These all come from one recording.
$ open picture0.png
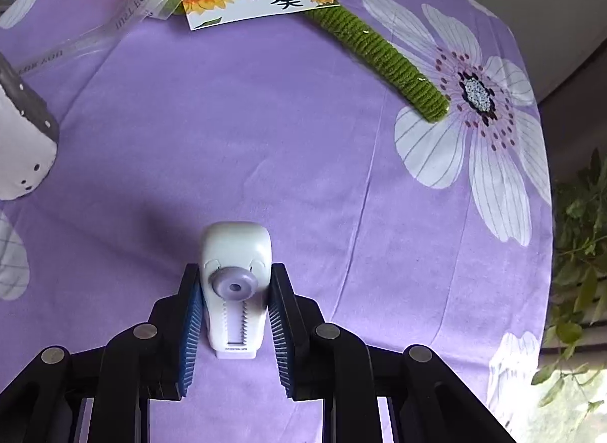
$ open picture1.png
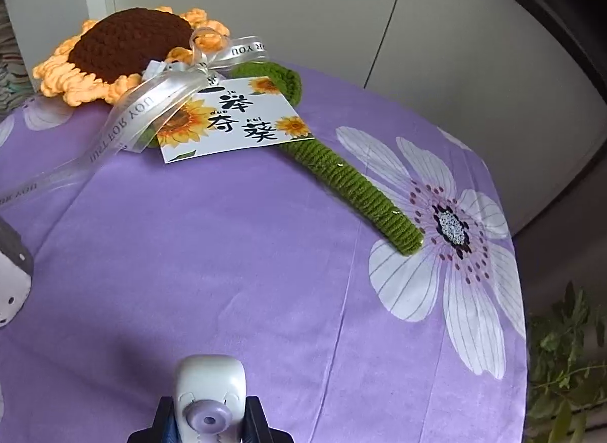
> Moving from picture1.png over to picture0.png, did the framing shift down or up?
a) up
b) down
b
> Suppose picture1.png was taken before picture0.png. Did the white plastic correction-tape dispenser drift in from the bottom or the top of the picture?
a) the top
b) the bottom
b
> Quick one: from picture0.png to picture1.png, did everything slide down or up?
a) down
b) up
a
